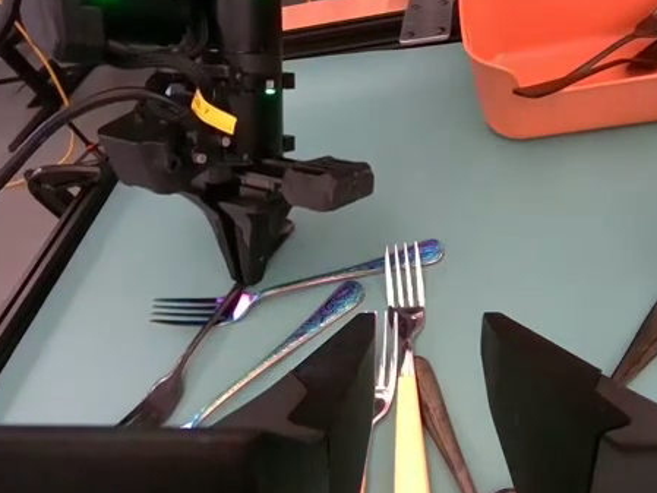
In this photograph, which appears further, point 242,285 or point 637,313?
point 242,285

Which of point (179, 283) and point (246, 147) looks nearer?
point (246, 147)

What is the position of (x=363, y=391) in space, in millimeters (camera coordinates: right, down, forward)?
(6, 25, 82)

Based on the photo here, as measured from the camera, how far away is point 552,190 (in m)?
0.32

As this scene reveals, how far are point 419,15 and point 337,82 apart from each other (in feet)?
0.37

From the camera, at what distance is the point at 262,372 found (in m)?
0.31

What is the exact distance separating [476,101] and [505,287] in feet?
0.63

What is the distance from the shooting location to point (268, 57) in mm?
272

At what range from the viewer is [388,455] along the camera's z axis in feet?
0.82

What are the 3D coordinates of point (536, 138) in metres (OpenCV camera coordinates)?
(0.162, -0.085, 0.353)

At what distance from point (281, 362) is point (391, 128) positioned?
0.23 m

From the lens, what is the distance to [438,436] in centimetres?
24.6

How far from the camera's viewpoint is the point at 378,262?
0.33m

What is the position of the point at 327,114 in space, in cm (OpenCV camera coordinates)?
(0.0, -12.5, 45.5)

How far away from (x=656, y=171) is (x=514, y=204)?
99 millimetres

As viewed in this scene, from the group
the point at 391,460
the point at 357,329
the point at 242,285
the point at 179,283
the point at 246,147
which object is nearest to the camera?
the point at 357,329

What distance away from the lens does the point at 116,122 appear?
276mm

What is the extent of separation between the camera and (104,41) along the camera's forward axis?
0.784ft

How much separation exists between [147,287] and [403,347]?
8.49 inches

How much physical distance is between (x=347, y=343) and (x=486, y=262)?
23.9 centimetres

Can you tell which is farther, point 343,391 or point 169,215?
point 169,215

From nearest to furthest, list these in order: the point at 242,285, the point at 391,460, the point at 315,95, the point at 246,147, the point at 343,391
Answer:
the point at 343,391 < the point at 391,460 < the point at 246,147 < the point at 242,285 < the point at 315,95

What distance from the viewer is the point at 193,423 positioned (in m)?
0.30
